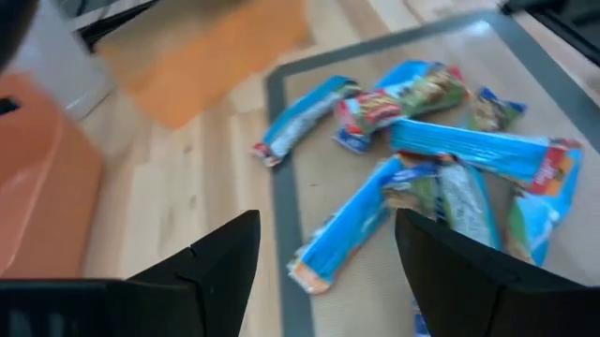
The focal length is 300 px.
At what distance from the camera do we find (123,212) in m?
0.333

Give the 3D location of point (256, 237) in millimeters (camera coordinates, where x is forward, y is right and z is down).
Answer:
(100, -15, 22)

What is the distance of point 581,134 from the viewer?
0.839 feet

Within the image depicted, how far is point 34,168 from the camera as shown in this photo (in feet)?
1.328

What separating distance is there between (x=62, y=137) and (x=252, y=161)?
0.657 ft

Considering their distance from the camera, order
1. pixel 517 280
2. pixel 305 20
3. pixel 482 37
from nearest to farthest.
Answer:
1. pixel 517 280
2. pixel 482 37
3. pixel 305 20

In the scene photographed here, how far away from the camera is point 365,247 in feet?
0.814

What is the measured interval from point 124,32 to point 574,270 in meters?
0.573

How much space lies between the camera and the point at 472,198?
206 mm

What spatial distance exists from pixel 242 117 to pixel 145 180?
0.441ft

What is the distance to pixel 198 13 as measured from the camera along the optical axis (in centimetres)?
48.6

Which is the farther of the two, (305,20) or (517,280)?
(305,20)

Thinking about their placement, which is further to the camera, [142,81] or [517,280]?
[142,81]

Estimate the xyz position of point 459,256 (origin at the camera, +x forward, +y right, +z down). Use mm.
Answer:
(70, 36, 20)

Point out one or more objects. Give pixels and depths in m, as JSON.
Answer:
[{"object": "blue-wrapped bar", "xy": [349, 230], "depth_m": 0.239}]

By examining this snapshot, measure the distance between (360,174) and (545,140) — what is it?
140 millimetres

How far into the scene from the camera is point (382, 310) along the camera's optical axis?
0.723ft

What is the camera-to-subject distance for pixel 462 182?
213mm
